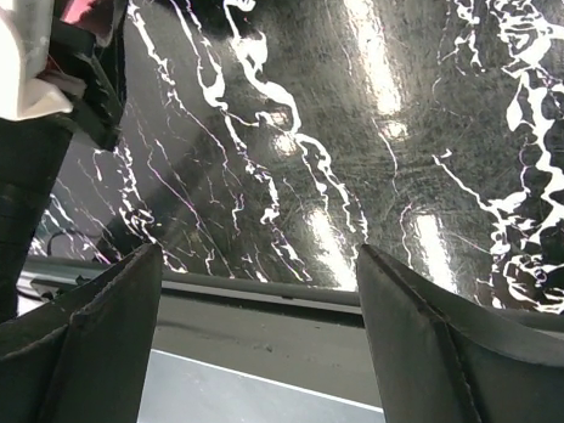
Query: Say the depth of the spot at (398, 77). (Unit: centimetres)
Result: Roughly 24.1 cm
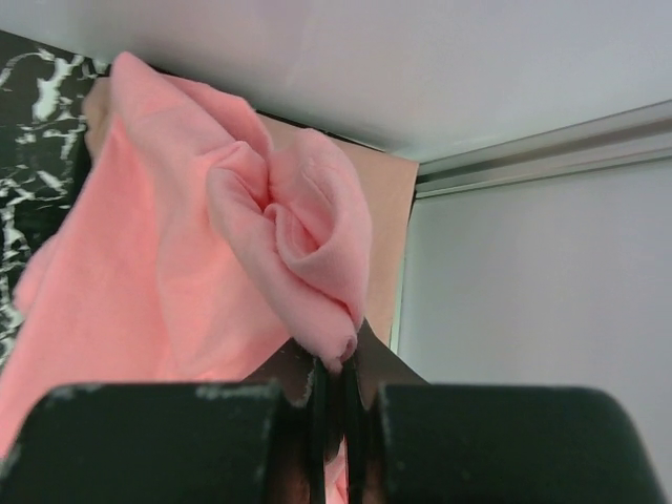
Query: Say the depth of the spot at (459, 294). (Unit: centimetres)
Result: Roughly 36.9 cm
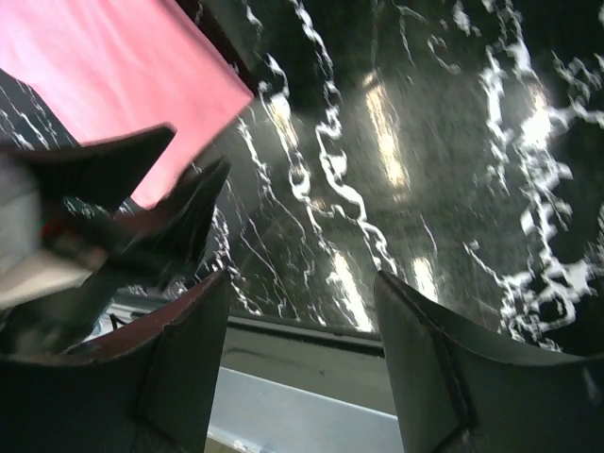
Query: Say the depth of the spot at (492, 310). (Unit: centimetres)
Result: Roughly 30.6 cm
